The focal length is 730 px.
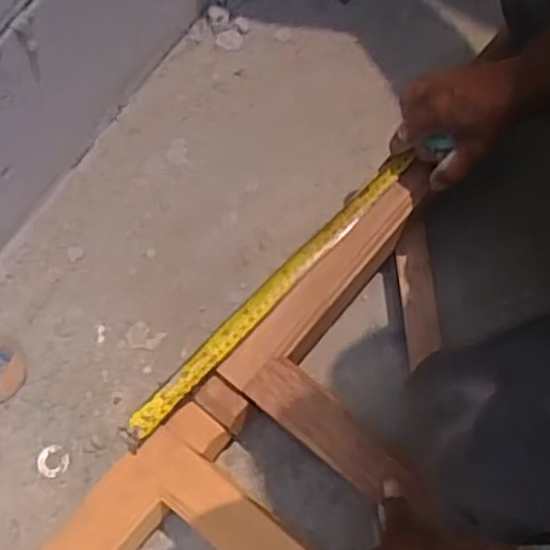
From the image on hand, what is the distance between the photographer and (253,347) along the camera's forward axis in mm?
642

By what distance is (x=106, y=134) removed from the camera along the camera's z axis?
0.847m

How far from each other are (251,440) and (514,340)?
346mm

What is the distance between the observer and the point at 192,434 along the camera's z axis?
0.648 meters

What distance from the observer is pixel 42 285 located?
79.5 cm

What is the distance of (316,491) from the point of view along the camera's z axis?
0.704 meters

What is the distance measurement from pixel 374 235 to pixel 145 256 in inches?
10.40

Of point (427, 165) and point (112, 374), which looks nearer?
point (427, 165)

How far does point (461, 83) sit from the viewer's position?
1.991 ft

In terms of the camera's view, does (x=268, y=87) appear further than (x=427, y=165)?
Yes

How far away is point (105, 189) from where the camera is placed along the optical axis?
82.9 cm

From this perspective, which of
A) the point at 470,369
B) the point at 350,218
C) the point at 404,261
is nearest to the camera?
the point at 470,369

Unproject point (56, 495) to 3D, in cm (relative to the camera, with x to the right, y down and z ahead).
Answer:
(-21.5, 21.8, 72.2)

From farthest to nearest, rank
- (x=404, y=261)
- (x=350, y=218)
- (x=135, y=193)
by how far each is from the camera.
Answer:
1. (x=135, y=193)
2. (x=404, y=261)
3. (x=350, y=218)

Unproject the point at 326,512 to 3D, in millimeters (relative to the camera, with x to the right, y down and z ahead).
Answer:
(50, 231, 692)

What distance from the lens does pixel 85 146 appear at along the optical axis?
2.771ft

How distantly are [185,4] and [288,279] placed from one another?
0.381 meters

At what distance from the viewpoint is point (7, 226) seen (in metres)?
0.797

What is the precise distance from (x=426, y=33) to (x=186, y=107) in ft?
0.968

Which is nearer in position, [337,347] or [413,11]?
[337,347]

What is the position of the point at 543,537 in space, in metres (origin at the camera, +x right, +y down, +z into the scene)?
(0.175, 0.171, 0.451)

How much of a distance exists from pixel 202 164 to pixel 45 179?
0.543 ft

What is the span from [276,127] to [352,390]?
0.311 m
